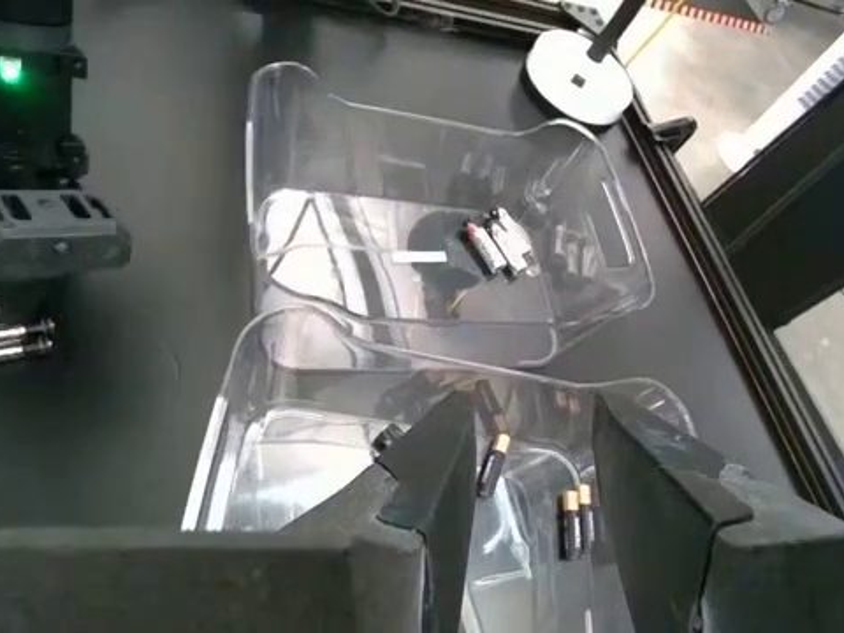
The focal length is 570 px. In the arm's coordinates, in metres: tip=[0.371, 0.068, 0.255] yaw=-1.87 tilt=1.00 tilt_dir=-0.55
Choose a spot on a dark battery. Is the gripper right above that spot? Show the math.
Dark battery: at (582, 489)
Going straight down, the gripper lands at: (331, 599)
Offset right in the picture ≈ 0.157 m
Offset up in the picture ≈ 0.074 m
Picture right, in the arm's axes = (cos(yaw), sin(yaw)) = (cos(-1.87), sin(-1.87)) = (-0.295, -0.956)
Picture up, in the arm's axes = (-sin(yaw), cos(yaw)) = (0.956, -0.295)
Move = offset right · picture right + offset up · picture up = 0.157 · (-0.295, -0.956) + 0.074 · (0.956, -0.295) = (0.024, -0.172) m
Goal = tip + move = (0.371, 0.068) + (0.024, -0.172) = (0.395, -0.104) m
Distance to move = √(0.024² + (-0.172)²) = 0.174 m
Lined up (within 0.02 m)? 0.174 ≥ 0.02, so no
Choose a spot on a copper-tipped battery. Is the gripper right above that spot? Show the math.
Copper-tipped battery: at (496, 454)
Going straight down, the gripper lands at: (331, 599)
Offset right in the picture ≈ 0.090 m
Offset up in the picture ≈ 0.086 m
Picture right, in the arm's axes = (cos(yaw), sin(yaw)) = (cos(-1.87), sin(-1.87)) = (-0.295, -0.956)
Picture up, in the arm's axes = (-sin(yaw), cos(yaw)) = (0.956, -0.295)
Move = offset right · picture right + offset up · picture up = 0.090 · (-0.295, -0.956) + 0.086 · (0.956, -0.295) = (0.056, -0.111) m
Goal = tip + move = (0.371, 0.068) + (0.056, -0.111) = (0.427, -0.043) m
Distance to move = √(0.056² + (-0.111)²) = 0.124 m
Lined up (within 0.02 m)? 0.124 ≥ 0.02, so no
